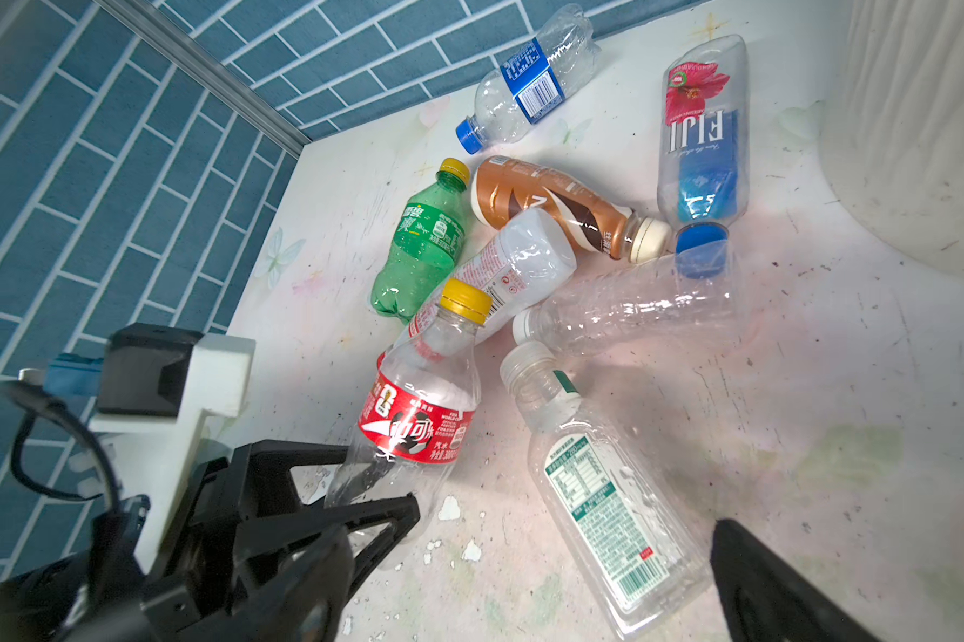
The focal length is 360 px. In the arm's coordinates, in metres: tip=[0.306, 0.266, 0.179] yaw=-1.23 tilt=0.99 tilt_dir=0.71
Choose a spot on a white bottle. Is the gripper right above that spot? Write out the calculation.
White bottle: at (642, 559)
Where the gripper would land: (625, 527)
Offset right in the image ≈ 0.006 m
Offset up in the image ≈ -0.012 m
Image right, in the arm's axes = (cos(yaw), sin(yaw)) = (cos(-1.23), sin(-1.23)) = (0.334, -0.942)
Image up, in the arm's axes = (-sin(yaw), cos(yaw)) = (0.942, 0.334)
Move = offset right × image right + offset up × image up = 0.006 × (0.334, -0.942) + (-0.012) × (0.942, 0.334) = (-0.009, -0.010) m
New position = tip + move = (0.306, 0.266) + (-0.009, -0.010) = (0.297, 0.256) m
Distance to move = √((-0.009)² + (-0.010)²) = 0.013 m
Lined up (within 0.02 m)? 0.013 < 0.02, so yes
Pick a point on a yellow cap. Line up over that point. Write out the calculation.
Yellow cap: at (466, 301)
Where the gripper would land: (625, 527)
Offset right in the image ≈ -0.067 m
Offset up in the image ≈ 0.112 m
Image right, in the arm's axes = (cos(yaw), sin(yaw)) = (cos(-1.23), sin(-1.23)) = (0.334, -0.942)
Image up, in the arm's axes = (-sin(yaw), cos(yaw)) = (0.942, 0.334)
Move = offset right × image right + offset up × image up = -0.067 × (0.334, -0.942) + 0.112 × (0.942, 0.334) = (0.083, 0.101) m
New position = tip + move = (0.306, 0.266) + (0.083, 0.101) = (0.389, 0.367) m
Distance to move = √(0.083² + 0.101²) = 0.131 m
Lined up before the move (within 0.02 m)? 0.131 ≥ 0.02, so no
